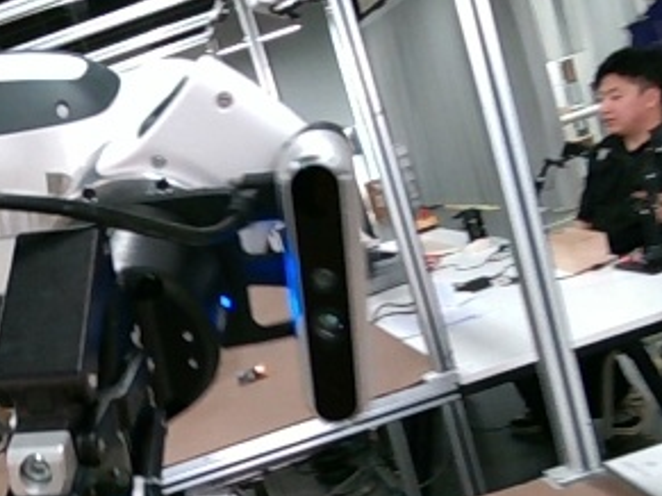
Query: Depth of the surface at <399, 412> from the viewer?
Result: roughly 1.97m
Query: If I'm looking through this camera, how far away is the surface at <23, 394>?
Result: roughly 0.33m
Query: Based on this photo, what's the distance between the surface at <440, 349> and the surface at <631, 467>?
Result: roughly 0.73m
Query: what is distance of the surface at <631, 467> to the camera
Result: roughly 1.31m
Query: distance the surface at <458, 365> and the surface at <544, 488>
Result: roughly 0.78m
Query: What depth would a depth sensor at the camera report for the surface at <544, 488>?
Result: roughly 1.31m
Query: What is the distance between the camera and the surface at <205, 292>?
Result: roughly 0.38m
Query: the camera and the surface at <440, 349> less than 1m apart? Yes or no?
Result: no
